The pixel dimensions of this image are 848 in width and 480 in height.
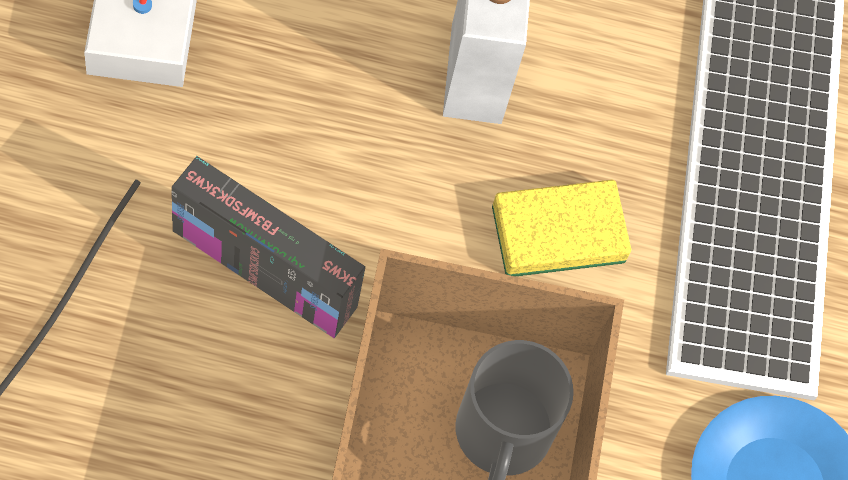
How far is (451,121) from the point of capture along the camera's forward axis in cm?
182.5

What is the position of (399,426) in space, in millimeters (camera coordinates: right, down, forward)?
(-20, 156, 1703)

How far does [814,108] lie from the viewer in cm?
185.2

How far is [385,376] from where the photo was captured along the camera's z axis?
1719 mm

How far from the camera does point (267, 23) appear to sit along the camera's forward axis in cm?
184.5

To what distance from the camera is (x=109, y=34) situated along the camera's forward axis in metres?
1.773

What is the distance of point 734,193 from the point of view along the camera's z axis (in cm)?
180.6

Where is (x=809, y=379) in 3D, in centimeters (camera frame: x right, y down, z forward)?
(33.0, 11.9, 174.6)

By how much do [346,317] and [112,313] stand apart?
0.197 metres

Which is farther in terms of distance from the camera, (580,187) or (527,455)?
(580,187)

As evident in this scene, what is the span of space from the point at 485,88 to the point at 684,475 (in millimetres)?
372

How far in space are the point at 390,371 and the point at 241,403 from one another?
12.8cm

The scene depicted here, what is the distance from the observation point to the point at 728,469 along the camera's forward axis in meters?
1.717

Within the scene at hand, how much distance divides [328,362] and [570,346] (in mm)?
206

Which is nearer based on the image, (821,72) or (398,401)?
(398,401)

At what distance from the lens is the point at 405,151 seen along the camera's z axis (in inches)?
71.18

